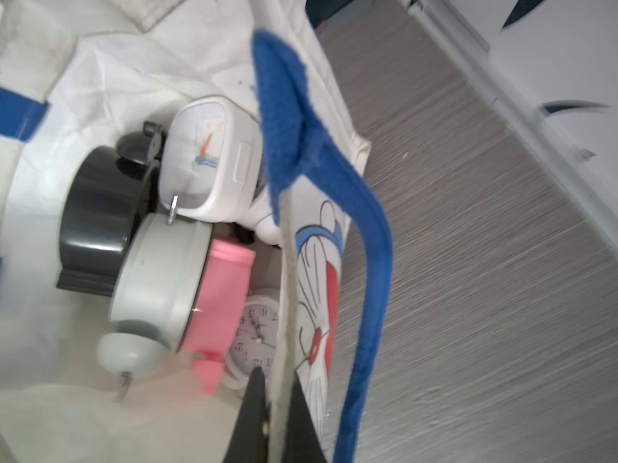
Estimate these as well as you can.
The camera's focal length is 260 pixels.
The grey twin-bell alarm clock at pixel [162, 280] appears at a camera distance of 17 centimeters.
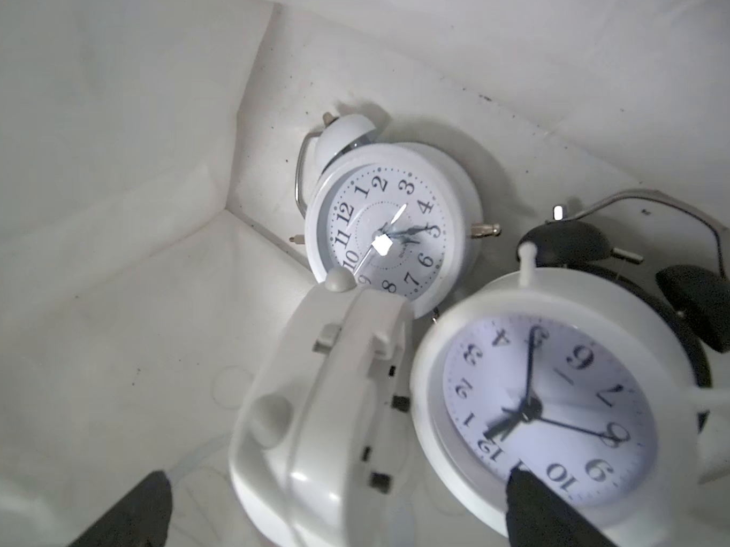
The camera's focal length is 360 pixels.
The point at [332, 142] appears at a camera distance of 19 centimeters.
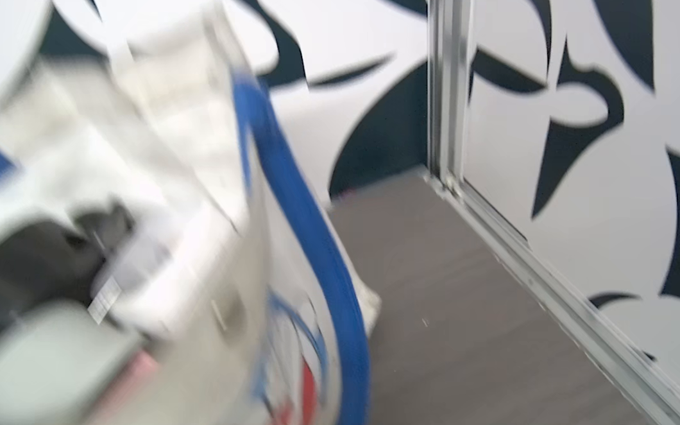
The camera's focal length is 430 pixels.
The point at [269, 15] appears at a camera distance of 42 centimeters.
